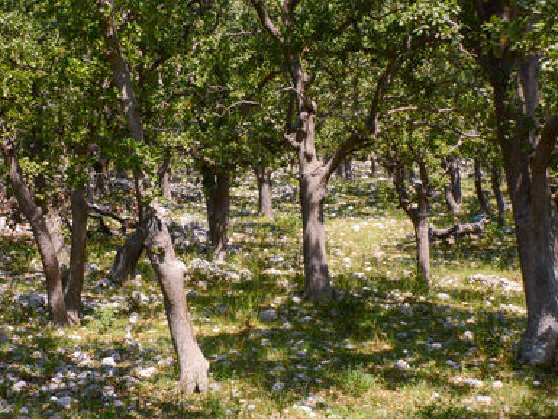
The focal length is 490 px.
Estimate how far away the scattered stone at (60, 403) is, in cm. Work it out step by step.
Edge pixels: (53, 402), (72, 400)
Physical size: about 30.3 cm
Apparent size = sqrt((72 - 53)^2 + (402 - 400)^2) = 19 px
Distance from the camera = focal length * physical size / apparent size = 490 * 30.3 / 19 = 781.4 cm
